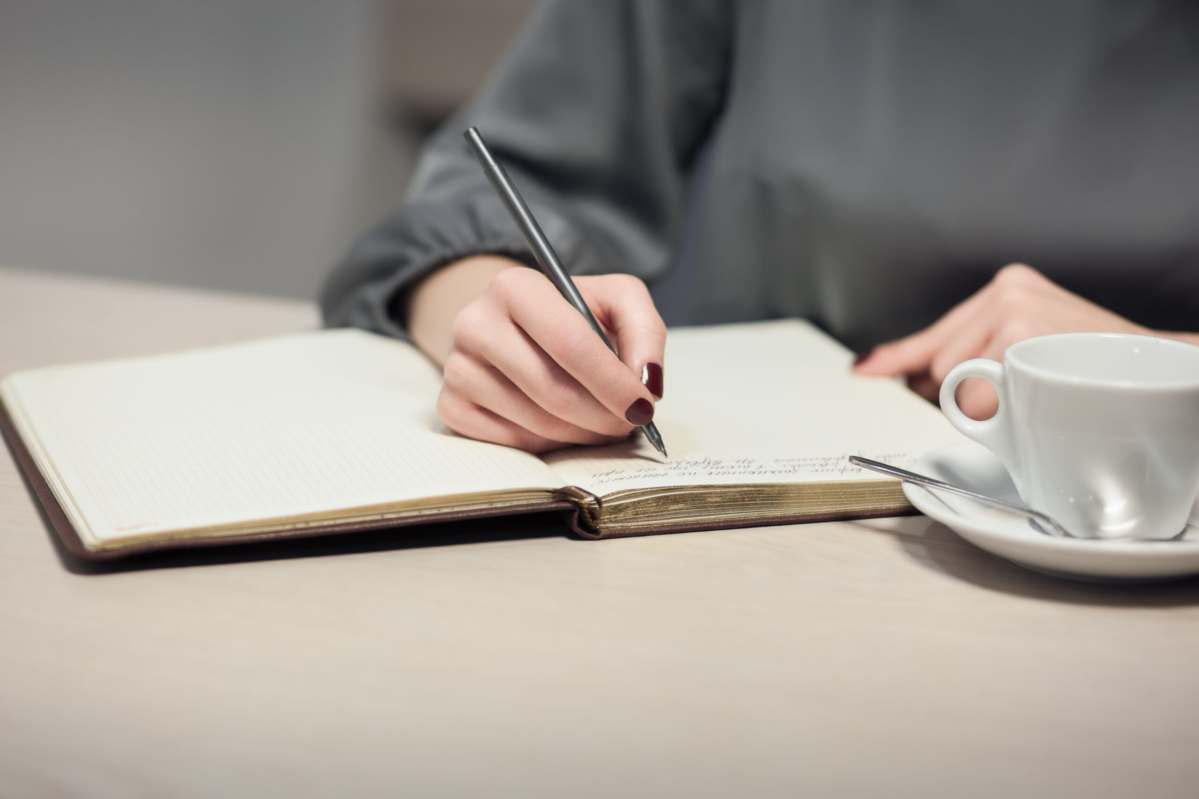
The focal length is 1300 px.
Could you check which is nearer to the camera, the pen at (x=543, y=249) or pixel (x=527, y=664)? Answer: pixel (x=527, y=664)
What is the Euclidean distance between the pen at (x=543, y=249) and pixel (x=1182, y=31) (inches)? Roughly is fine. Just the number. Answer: 13
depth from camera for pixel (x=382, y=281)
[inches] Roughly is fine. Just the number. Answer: 24
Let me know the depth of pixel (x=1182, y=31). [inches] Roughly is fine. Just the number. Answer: 23
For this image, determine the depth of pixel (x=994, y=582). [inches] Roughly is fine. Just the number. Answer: 15
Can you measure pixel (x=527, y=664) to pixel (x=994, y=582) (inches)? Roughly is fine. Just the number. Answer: 6
